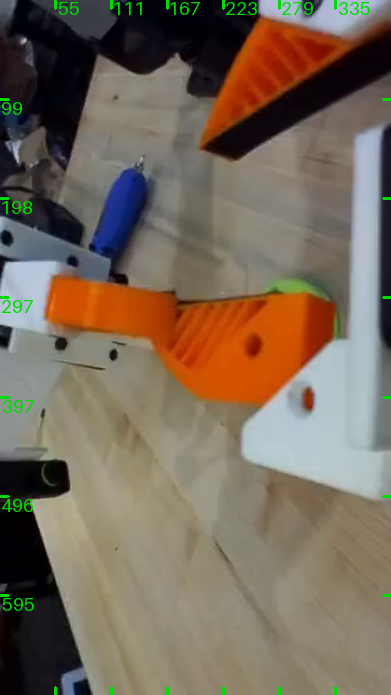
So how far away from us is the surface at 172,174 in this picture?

about 57 cm

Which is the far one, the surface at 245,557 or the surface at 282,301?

the surface at 245,557

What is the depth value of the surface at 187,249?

about 52 cm

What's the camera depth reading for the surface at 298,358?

about 14 cm

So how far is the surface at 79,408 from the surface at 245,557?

about 39 cm

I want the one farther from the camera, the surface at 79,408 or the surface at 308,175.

the surface at 79,408

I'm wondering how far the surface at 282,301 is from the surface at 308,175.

about 28 cm

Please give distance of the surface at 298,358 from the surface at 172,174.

about 48 cm

